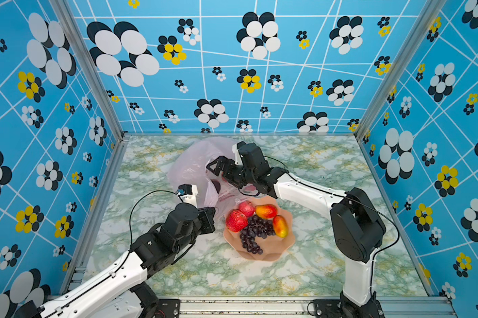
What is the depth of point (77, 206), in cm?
93.7
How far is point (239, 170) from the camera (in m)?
0.792
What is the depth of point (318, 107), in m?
1.125
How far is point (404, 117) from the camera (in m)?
0.970
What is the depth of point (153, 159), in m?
1.136
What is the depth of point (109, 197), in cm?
101.5
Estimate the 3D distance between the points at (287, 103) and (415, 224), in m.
0.677
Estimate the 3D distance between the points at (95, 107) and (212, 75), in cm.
51.6
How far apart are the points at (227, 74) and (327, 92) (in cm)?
44.6
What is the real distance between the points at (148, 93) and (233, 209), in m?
0.623
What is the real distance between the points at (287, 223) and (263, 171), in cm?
27.2
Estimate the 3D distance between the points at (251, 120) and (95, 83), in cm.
69.9
